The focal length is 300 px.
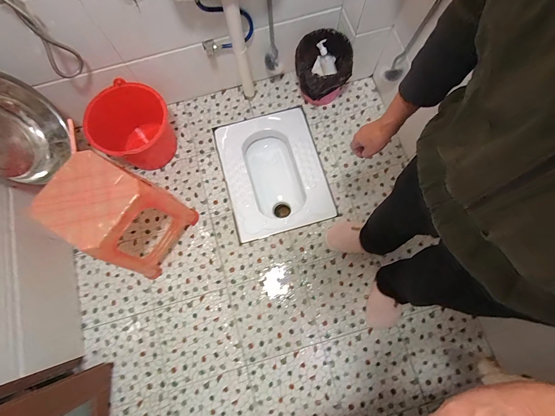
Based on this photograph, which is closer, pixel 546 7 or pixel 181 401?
pixel 546 7

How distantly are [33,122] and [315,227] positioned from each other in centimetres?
108.2

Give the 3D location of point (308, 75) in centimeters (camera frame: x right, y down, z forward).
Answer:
(12.9, -56.1, 125.4)

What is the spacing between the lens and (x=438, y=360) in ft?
3.594

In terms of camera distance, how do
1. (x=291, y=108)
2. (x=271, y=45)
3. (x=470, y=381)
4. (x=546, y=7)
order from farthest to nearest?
(x=291, y=108) → (x=271, y=45) → (x=470, y=381) → (x=546, y=7)

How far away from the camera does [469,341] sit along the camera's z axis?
1.099 meters

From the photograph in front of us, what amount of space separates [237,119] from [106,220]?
782 millimetres

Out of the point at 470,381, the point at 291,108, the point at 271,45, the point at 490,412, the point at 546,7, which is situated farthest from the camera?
the point at 291,108

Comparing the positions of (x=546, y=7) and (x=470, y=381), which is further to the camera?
(x=470, y=381)

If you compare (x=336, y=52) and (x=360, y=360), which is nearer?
(x=360, y=360)

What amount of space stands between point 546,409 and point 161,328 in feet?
3.813

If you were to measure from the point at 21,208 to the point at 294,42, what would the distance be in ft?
3.841

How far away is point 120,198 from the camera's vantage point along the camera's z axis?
855 millimetres

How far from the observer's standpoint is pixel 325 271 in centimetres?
121.5

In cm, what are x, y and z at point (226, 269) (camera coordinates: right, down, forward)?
(-21.2, 25.3, 122.6)

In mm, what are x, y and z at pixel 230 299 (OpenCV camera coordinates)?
(-189, 367, 1194)

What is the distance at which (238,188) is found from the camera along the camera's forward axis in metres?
1.313

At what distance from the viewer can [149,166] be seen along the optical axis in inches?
52.06

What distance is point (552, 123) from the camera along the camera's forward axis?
0.156 metres

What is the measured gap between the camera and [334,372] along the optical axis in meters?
1.110

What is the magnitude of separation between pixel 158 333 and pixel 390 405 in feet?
2.962

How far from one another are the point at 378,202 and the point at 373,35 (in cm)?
66.6

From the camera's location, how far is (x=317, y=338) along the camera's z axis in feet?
3.770
